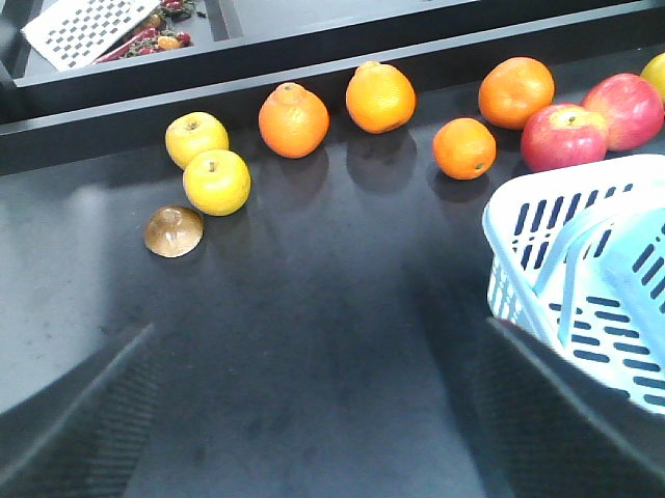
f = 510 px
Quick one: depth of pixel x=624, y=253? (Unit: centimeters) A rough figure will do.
54
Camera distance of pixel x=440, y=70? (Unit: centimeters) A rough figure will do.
77
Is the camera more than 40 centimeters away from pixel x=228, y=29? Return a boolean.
true
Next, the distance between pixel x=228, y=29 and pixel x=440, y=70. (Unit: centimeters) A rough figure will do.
41
